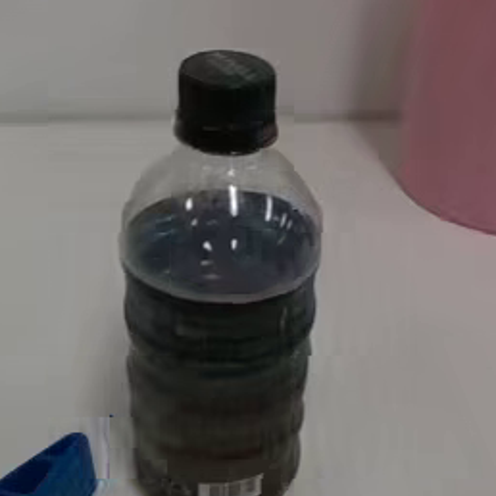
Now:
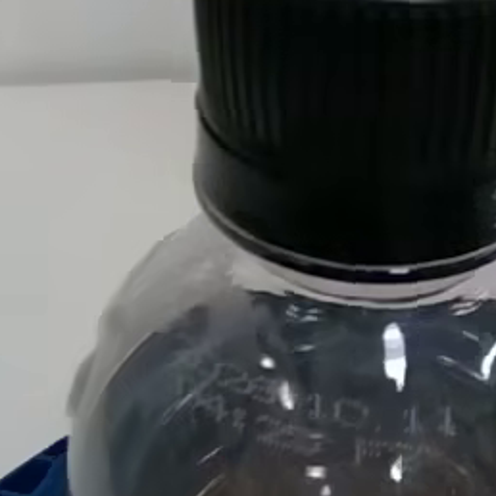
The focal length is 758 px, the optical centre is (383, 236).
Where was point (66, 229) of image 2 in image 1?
[43, 217]
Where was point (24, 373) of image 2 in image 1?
[27, 296]
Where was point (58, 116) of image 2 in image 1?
[28, 144]
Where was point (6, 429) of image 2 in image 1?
[20, 324]
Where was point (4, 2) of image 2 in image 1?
out of view
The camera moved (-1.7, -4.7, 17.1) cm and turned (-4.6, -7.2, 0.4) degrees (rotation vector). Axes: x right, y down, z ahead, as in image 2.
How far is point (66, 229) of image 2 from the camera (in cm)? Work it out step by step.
Same point in image 1: (43, 217)
Lens distortion: small
With the camera's turn undone = (43, 217) rotated by (4.6, 7.2, -0.4) degrees = (150, 160)
Disparity in x = 150 - 66 = 84 px
Pixels from centre = 150 - 383 = -233 px
Depth = (focal length * move right - pixels from centre * move ahead) / disparity = (758 * (-1.7) - (-233) * 17.1) / 84 = (-1288.6 - (-3984.3)) / 84 = 2695.7 / 84 = 32.1 cm
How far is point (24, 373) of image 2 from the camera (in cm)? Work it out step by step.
Same point in image 1: (27, 296)
Lens distortion: small
With the camera's turn undone = (27, 296) rotated by (4.6, 7.2, -0.4) degrees = (138, 236)
Disparity in y = 236 - 373 = -137 px
Pixels from centre = 236 - 236 = 0 px
Depth = (focal length * move down - pixels from centre * move ahead) / disparity = (758 * (-4.7) - 0 * 17.1) / (-137) = (-3562.6 - 0) / (-137) = -3562.6 / (-137) = 26.0 cm
